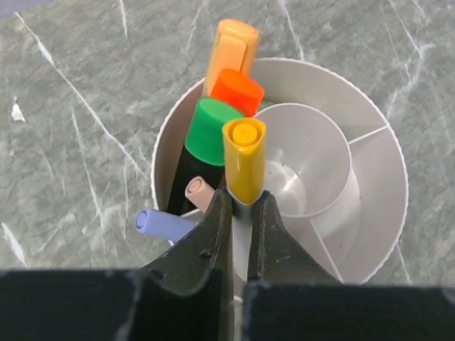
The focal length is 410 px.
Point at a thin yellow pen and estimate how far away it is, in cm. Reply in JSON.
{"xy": [245, 151], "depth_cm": 11.0}
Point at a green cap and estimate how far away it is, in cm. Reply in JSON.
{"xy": [210, 133], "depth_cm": 20.5}
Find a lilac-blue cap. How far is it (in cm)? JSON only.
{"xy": [158, 224], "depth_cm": 19.4}
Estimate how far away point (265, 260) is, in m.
0.085
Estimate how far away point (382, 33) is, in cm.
39.7
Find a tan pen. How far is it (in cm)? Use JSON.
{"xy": [199, 188], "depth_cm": 20.3}
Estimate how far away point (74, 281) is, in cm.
3.3
